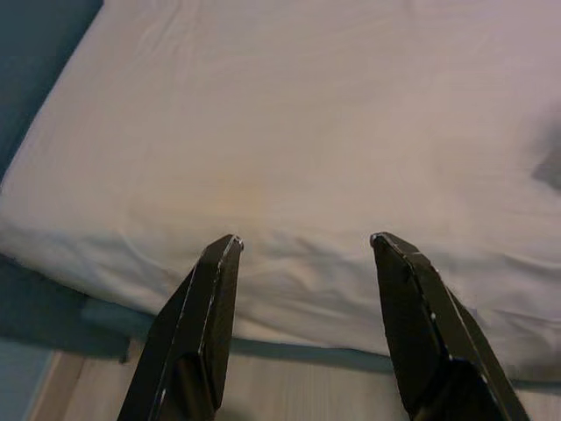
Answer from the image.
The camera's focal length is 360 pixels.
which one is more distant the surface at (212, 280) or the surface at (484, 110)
The surface at (484, 110), I'd say.
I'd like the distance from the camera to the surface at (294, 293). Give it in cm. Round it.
The depth is 28 cm.
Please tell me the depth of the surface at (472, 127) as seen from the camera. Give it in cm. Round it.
It's about 26 cm away.
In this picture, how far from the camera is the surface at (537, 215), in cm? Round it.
The depth is 22 cm.
